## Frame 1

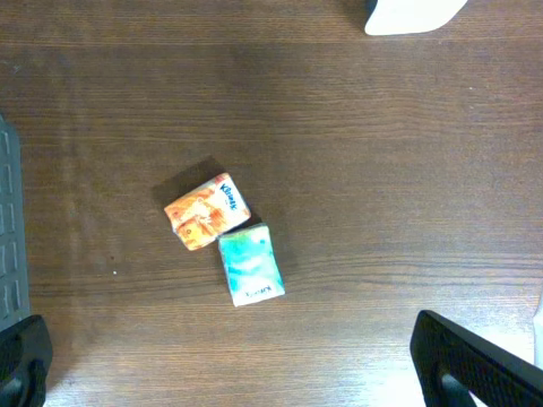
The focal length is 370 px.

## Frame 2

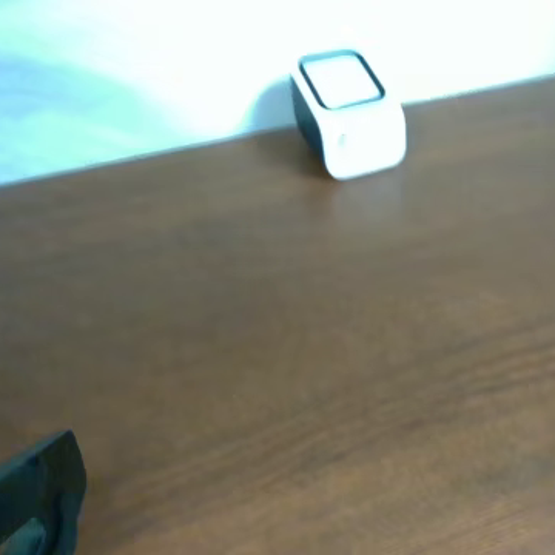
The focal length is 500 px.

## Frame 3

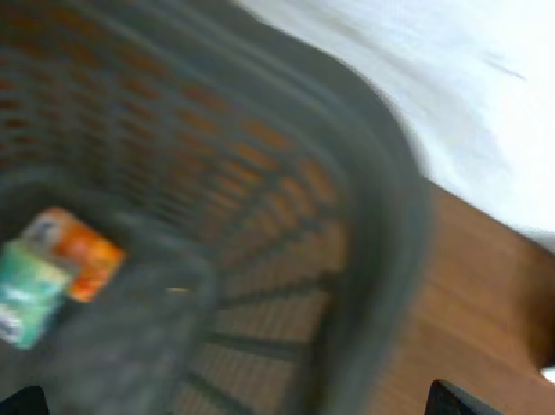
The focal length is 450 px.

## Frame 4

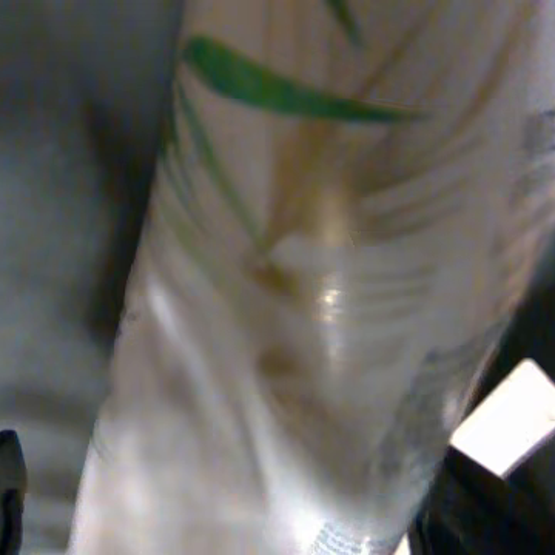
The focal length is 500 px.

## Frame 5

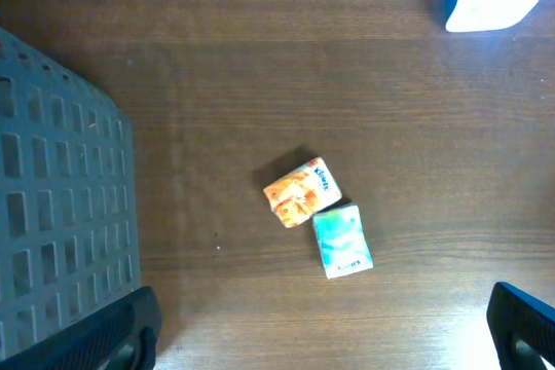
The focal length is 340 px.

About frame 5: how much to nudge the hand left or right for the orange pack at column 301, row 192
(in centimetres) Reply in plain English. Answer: Measured left/right from the fingertips, the orange pack at column 301, row 192 sits 2.8 cm to the left.
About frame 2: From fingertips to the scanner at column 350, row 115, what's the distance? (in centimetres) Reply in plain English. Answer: Distance from the claw tips to the scanner at column 350, row 115 is estimated at 43.2 cm.
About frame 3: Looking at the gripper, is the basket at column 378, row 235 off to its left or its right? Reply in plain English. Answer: To center on the basket at column 378, row 235, the arm must translate right.
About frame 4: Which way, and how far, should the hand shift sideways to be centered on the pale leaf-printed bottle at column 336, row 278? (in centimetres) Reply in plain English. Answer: I need to move sideways to line up with the pale leaf-printed bottle at column 336, row 278, and the move is 2.1 cm to the right.
